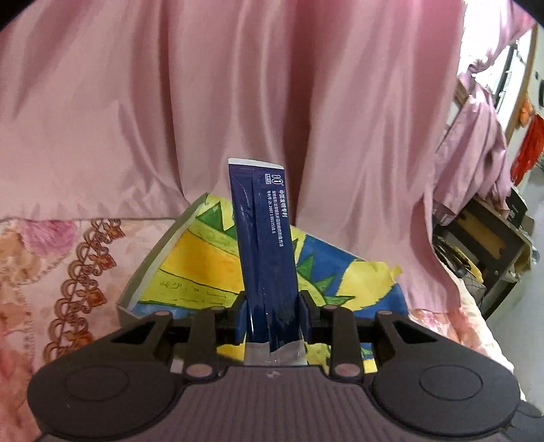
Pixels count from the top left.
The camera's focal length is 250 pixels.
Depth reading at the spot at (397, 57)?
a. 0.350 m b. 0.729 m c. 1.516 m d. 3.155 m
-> a. 0.350 m
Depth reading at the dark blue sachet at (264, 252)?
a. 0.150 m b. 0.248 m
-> a. 0.150 m
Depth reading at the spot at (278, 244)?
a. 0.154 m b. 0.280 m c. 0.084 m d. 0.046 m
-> a. 0.154 m
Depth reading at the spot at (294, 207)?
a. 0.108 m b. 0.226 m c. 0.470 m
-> c. 0.470 m
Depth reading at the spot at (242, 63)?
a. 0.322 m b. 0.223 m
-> a. 0.322 m
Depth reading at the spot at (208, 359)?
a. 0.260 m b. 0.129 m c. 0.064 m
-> c. 0.064 m
